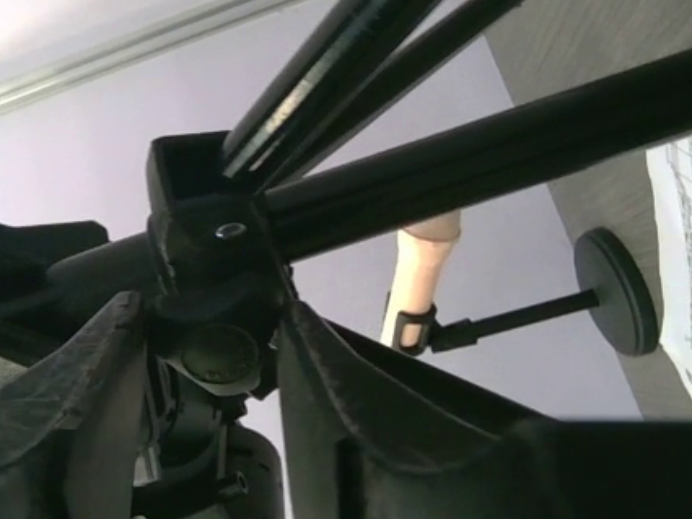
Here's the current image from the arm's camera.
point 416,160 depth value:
6.1 inches
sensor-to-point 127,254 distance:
6.5 inches
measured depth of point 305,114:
5.3 inches
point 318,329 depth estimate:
4.8 inches
